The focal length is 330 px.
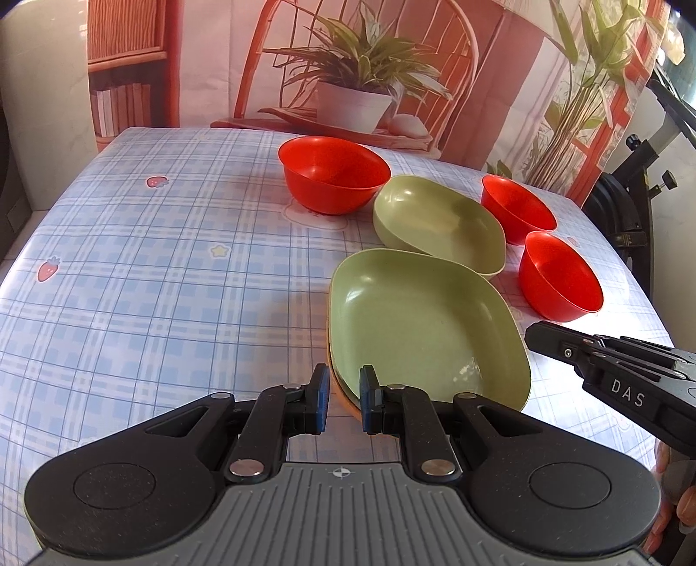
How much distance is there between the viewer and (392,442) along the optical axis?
19.5 cm

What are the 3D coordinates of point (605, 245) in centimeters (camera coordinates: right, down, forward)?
(53.2, -9.7, 49.1)

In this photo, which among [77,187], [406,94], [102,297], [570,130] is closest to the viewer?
[102,297]

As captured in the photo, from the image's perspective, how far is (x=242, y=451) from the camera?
6.3cm

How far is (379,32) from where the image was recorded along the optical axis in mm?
418

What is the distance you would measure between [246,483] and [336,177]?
0.350 meters

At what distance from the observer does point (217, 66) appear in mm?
434

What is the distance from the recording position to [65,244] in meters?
0.232

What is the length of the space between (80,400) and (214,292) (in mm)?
134

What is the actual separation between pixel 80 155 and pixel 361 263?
1.066m

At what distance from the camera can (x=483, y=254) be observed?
0.333 meters

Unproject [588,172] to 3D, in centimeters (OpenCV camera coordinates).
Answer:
(67.0, -32.8, 64.5)

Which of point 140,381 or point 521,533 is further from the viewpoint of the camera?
point 140,381

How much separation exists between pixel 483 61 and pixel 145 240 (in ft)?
2.064

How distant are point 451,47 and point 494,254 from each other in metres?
0.422

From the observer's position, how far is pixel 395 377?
19.7cm

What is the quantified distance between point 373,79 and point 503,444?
0.596 meters

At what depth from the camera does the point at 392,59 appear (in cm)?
45.9

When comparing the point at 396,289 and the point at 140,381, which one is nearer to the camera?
the point at 140,381

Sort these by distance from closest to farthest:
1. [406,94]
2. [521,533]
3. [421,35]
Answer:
1. [521,533]
2. [421,35]
3. [406,94]

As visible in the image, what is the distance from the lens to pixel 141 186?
0.306 m

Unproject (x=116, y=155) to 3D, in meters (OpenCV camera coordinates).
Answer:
(-0.312, -0.192, 0.343)

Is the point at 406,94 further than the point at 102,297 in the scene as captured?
Yes
